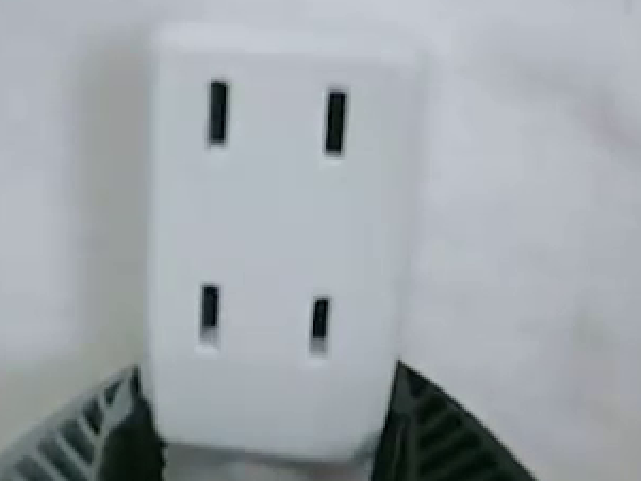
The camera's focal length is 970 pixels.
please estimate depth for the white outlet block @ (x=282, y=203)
4.0 inches.

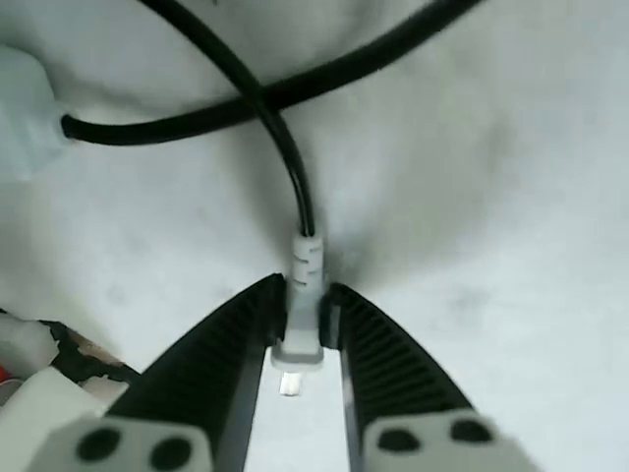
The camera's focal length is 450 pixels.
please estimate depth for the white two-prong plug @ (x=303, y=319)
4.8 inches.

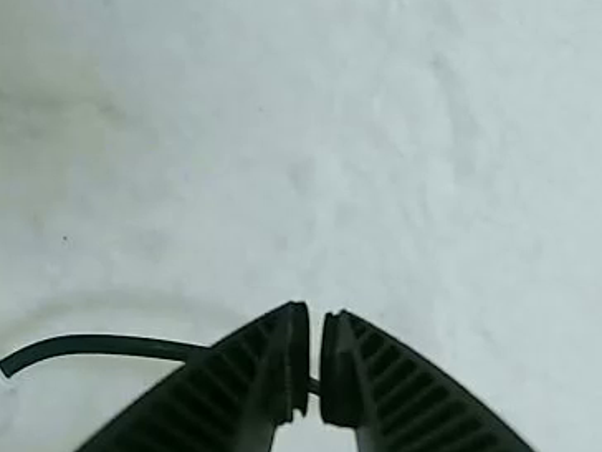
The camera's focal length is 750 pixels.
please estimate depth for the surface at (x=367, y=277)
8.5 inches.

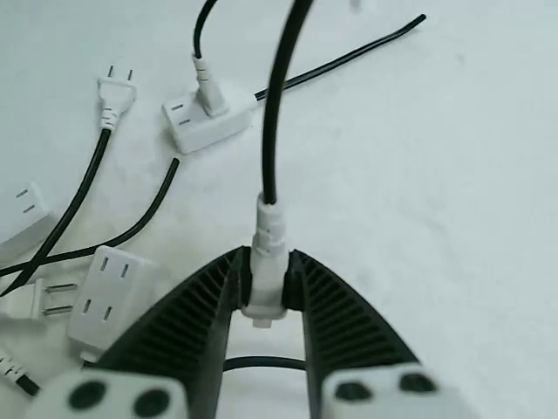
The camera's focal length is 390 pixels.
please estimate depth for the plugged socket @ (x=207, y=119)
9.0 inches.

